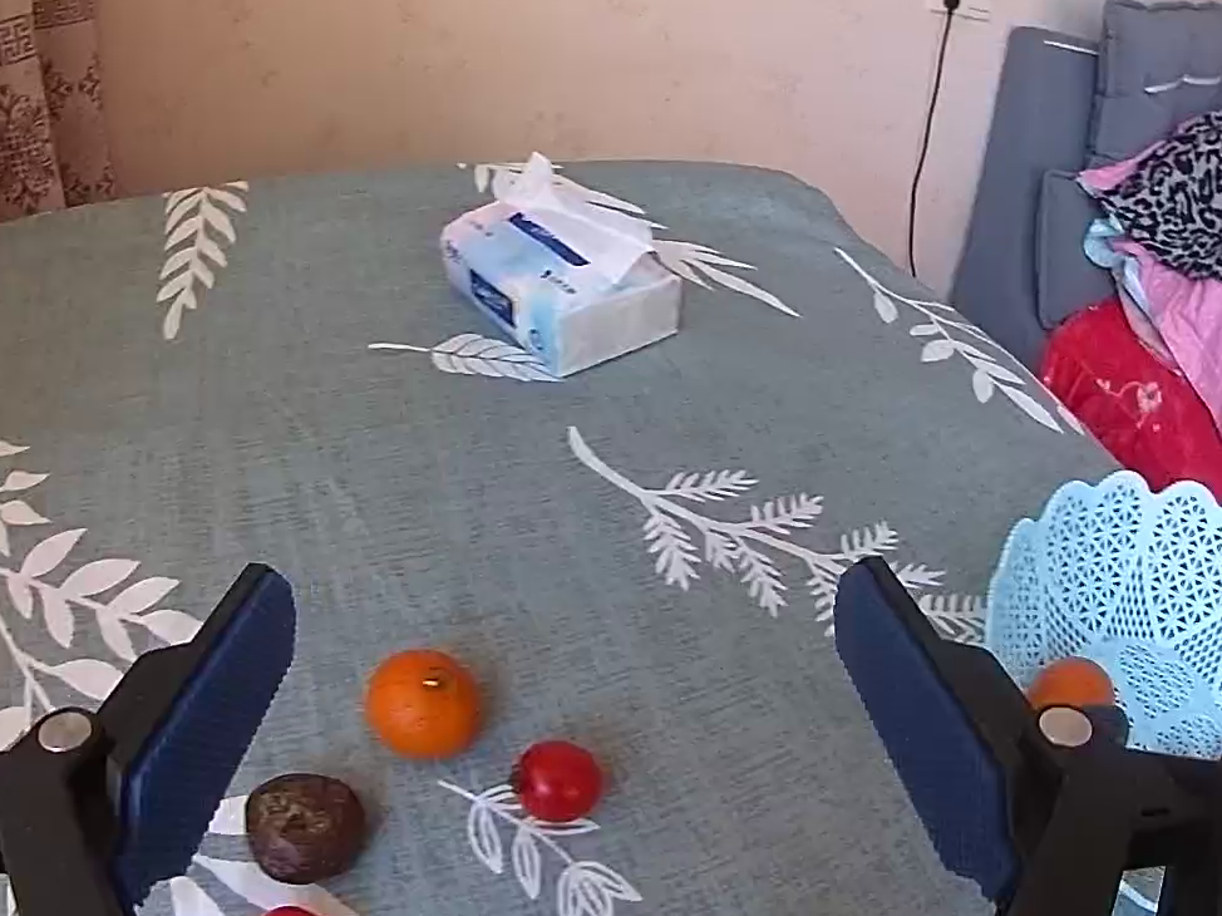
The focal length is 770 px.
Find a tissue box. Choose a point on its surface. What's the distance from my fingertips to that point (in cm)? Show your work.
Where the fingertips would meet: pixel (562, 560), depth: about 13.1 cm
Tissue box: pixel (526, 281), depth: about 42.6 cm
Ahead = object depth - fingertip depth = 42.6 - 13.1 = 29.5 cm
Right of the fingertips: about -2.0 cm
Down from the fingertips: about -7.8 cm
Total distance = sqrt(ahead^2 + right^2 + down^2) = sqrt(29.5^2 + (-2.0)^2 + (-7.8)^2) = 30.6 cm
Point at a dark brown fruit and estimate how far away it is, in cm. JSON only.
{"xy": [304, 825], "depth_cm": 19.8}
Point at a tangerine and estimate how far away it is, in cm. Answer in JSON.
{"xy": [422, 705], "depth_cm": 23.2}
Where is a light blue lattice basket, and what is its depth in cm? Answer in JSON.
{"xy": [1084, 586], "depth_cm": 28.9}
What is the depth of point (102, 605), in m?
0.274
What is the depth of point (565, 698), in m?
0.269
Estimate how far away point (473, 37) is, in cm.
111.6
